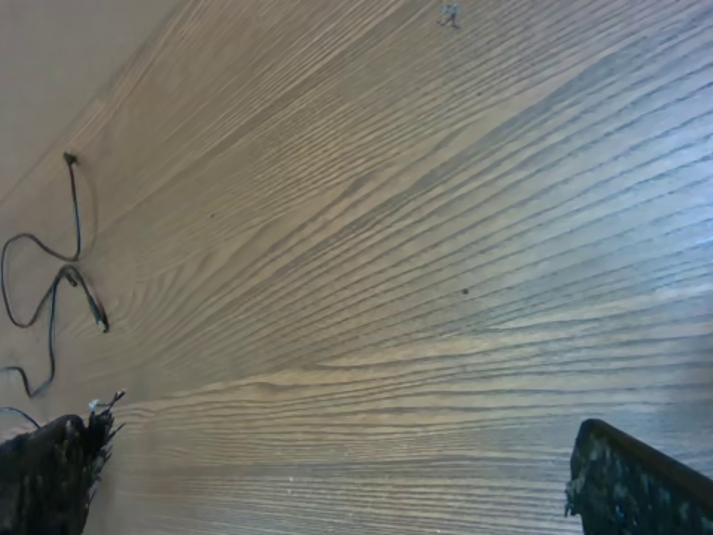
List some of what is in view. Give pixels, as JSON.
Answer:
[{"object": "looped cable", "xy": [57, 290]}]

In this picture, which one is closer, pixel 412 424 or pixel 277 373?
pixel 412 424

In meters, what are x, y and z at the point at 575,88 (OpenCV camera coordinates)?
(0.115, -0.094, 0.255)

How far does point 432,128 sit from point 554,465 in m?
0.207

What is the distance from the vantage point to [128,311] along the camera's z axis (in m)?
0.536

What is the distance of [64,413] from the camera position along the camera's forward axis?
2.112 feet

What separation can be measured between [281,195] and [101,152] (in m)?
0.323

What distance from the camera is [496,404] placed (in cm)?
28.1

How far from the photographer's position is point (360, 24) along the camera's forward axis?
33.8 centimetres

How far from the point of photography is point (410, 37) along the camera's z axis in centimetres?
31.4

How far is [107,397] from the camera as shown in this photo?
566mm

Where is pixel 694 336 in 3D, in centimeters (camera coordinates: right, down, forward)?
(15.5, 3.2, 22.5)

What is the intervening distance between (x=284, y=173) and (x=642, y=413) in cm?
28.6

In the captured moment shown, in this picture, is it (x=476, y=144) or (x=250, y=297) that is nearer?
(x=476, y=144)

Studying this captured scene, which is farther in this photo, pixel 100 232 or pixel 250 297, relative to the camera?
pixel 100 232

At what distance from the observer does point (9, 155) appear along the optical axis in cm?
67.0

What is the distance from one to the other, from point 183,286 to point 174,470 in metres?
0.188

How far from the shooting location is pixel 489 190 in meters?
0.283
